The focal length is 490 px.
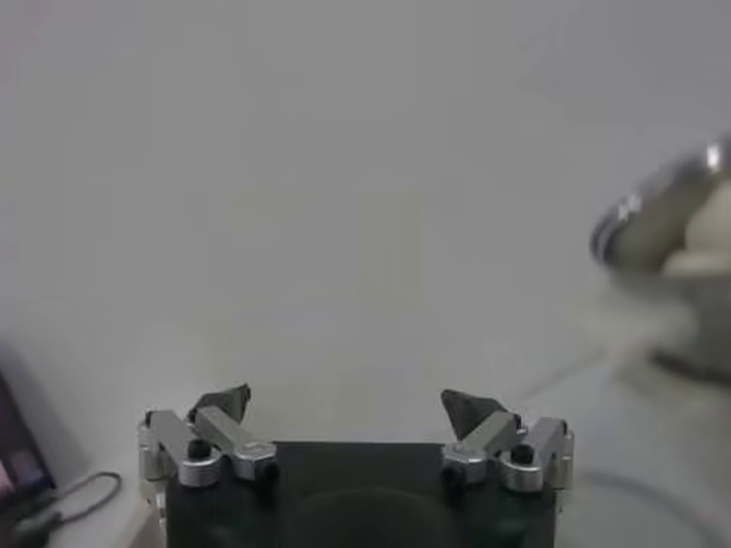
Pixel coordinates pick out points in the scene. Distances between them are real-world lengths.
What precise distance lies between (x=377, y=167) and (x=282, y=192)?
0.424 ft

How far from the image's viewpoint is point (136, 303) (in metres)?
0.679

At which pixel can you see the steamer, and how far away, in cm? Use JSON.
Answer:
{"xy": [727, 322], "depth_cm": 26.5}

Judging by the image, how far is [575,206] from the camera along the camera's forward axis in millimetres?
631

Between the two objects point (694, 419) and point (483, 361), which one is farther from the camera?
point (483, 361)

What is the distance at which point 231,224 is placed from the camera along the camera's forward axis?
65.7 centimetres

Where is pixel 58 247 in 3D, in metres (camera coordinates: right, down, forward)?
(-0.444, -0.038, 0.675)

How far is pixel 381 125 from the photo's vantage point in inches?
24.83

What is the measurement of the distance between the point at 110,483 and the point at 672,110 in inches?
31.63

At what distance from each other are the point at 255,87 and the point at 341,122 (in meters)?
0.123

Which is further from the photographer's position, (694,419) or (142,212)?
(142,212)

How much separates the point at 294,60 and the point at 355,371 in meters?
0.415

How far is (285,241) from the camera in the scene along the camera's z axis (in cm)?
65.5

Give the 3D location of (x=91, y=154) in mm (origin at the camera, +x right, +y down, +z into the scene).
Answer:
(-382, -167, 656)

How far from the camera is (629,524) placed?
400 millimetres

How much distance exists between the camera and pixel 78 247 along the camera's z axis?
674mm

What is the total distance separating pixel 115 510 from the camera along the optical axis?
465 millimetres

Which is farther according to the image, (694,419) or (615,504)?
(615,504)
